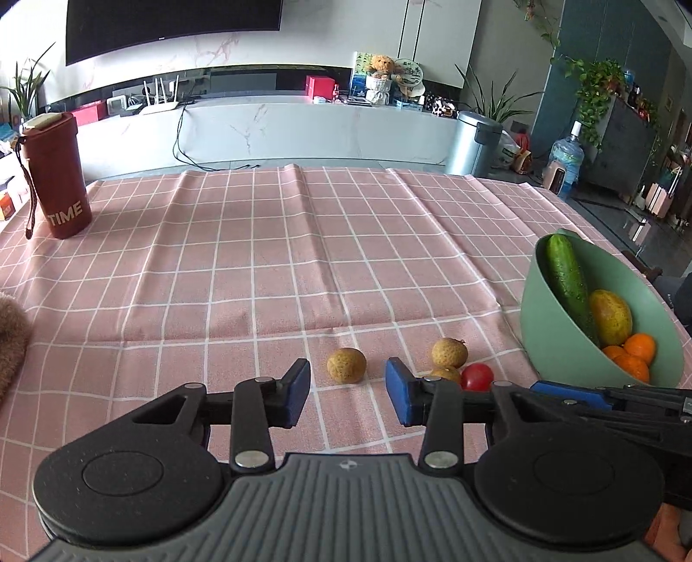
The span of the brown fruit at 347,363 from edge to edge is 27mm.
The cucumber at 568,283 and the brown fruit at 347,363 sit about 208mm from each other.
